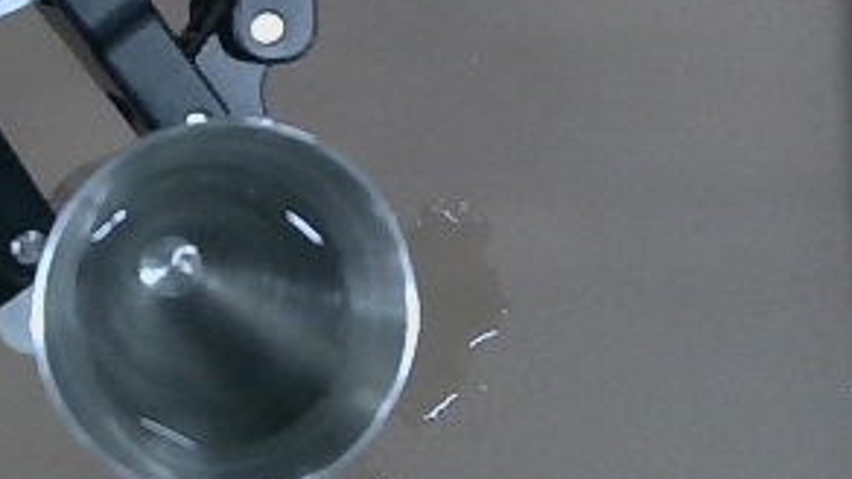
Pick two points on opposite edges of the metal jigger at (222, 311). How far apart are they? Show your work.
Real size ≈ 4.8 cm
Edge pixels: (39, 358), (410, 265)
Size in pixels = √((410 − 39)² + (358 − 265)²) = 382 px
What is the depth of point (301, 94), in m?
0.38
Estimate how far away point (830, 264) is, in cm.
39.0
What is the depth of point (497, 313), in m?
0.38
